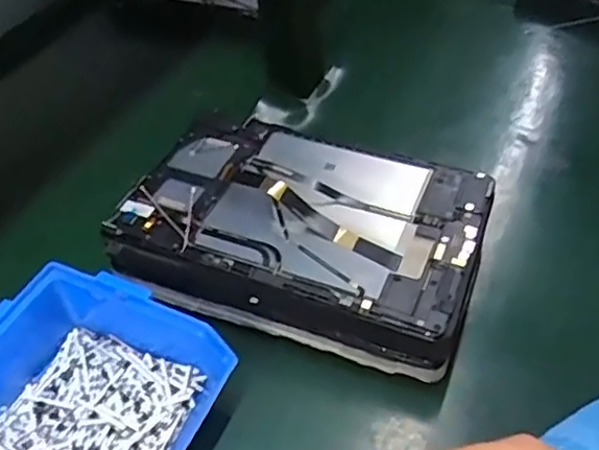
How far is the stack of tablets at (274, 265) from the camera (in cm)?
47.1
